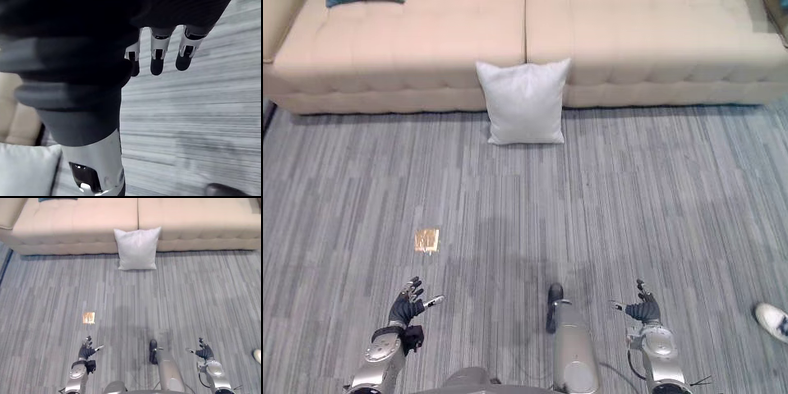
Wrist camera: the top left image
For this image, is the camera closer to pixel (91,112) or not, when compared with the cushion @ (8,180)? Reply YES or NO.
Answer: YES
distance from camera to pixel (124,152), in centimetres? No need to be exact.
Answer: 68 cm
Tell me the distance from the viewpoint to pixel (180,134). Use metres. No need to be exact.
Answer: 0.58 m
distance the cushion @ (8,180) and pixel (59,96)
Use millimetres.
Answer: 883 mm
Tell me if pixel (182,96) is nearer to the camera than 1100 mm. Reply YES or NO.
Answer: YES
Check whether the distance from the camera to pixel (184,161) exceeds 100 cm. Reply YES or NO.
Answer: NO
